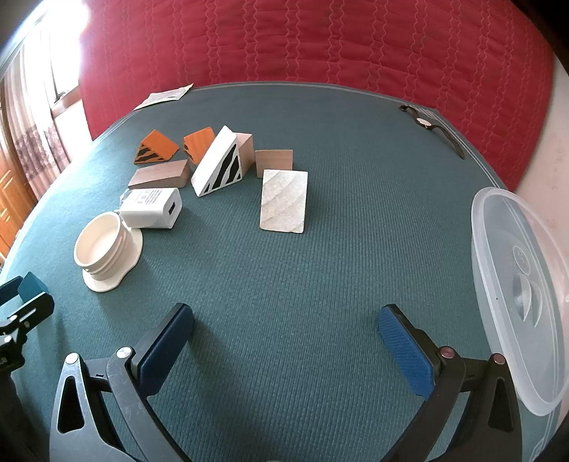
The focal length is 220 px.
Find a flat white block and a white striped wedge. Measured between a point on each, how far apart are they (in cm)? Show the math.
Flat white block: pixel (284, 201), depth ≈ 14.3 cm
White striped wedge: pixel (218, 165), depth ≈ 15.7 cm
Difference in the image plane ≈ 6.0 cm
Depth difference = 15.7 − 14.3 = 1.4 cm
Distance = √(difference in the image plane² + depth difference²) = √(6.0² + 1.4²) = 6.2 cm
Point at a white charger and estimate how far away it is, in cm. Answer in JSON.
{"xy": [150, 208], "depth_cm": 13.2}
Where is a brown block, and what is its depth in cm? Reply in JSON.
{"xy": [159, 178], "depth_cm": 16.6}
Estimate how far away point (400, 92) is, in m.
0.393
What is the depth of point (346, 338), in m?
0.104
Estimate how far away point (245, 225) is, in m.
0.150
